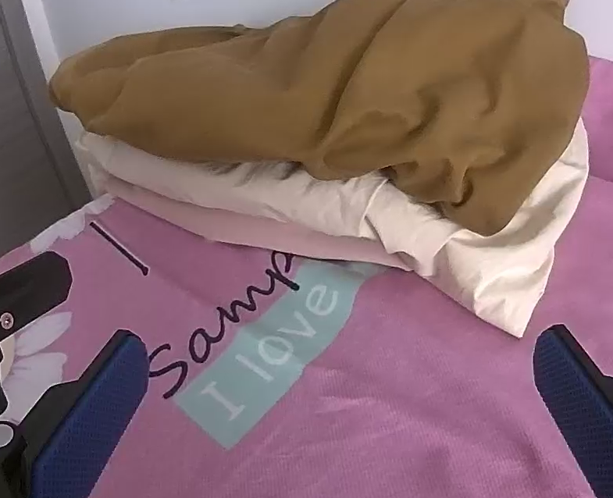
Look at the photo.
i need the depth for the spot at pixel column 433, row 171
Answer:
9.1 in
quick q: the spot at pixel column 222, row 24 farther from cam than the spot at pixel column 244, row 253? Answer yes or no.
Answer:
yes
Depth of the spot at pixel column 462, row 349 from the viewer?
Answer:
9.9 in
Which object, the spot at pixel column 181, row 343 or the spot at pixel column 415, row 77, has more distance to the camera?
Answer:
the spot at pixel column 181, row 343
